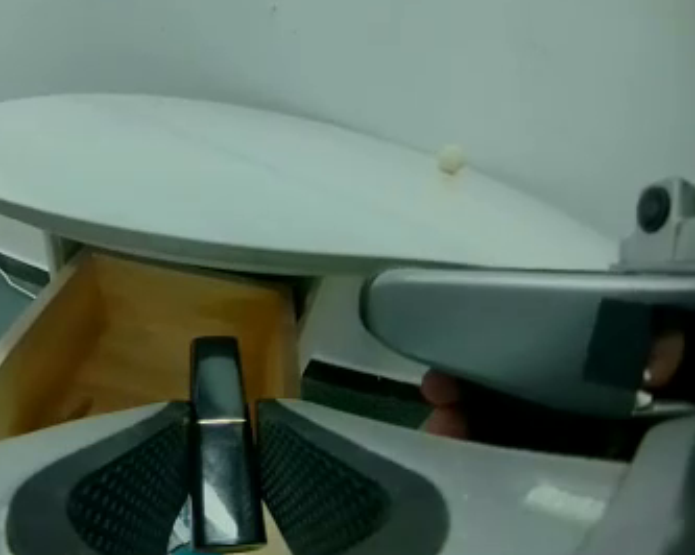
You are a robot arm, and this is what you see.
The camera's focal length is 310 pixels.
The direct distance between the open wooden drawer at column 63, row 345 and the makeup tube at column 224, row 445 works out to 249 mm.
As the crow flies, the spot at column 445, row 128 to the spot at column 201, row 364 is 735 mm.
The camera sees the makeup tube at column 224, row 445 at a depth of 103 mm.
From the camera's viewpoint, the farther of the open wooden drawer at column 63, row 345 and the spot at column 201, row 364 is the open wooden drawer at column 63, row 345.
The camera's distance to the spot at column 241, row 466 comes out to 102 mm.
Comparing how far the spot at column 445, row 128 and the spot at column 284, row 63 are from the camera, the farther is the spot at column 445, row 128.
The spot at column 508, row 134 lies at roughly 712 mm from the camera.
